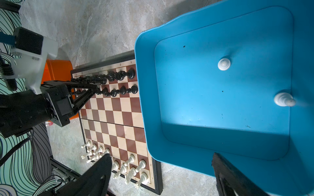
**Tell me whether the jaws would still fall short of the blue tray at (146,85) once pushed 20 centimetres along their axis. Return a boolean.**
False

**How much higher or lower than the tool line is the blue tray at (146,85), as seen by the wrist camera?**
Up: 2.1 centimetres

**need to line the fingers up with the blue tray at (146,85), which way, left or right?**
Left

